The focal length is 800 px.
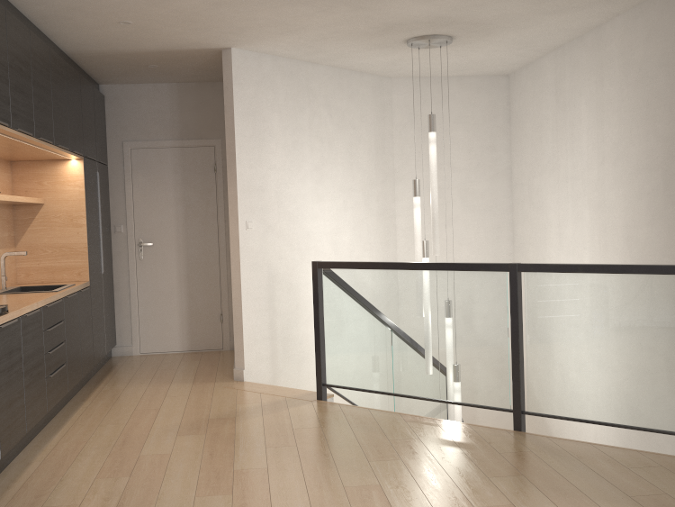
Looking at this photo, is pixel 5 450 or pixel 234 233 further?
pixel 234 233

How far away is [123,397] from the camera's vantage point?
238 inches

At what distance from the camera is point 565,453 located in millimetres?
4345

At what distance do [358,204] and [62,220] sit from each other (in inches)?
108

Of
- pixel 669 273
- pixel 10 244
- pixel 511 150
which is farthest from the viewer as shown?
pixel 511 150

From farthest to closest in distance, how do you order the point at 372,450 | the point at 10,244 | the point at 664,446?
the point at 10,244
the point at 664,446
the point at 372,450

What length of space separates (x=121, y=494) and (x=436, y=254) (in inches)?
129

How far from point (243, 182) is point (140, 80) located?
6.50ft

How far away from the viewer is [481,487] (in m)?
3.84

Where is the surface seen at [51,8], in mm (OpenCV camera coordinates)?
(-1810, -1551, 4991)

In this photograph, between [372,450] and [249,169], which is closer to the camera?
[372,450]

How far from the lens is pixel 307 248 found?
7.10 meters

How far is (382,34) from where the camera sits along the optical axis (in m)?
6.15

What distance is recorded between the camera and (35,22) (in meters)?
5.32

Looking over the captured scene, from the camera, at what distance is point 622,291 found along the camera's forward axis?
14.4ft

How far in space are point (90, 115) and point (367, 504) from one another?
472 cm

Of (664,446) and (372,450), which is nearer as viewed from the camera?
(372,450)

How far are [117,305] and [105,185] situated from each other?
1212 millimetres

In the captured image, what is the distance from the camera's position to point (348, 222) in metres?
7.58

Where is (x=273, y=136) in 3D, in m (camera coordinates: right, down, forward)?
(-0.55, -0.99, 6.75)

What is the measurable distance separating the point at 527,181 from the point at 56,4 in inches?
186

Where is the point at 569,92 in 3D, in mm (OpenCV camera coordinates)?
(1953, -1359, 6794)

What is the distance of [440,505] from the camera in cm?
362
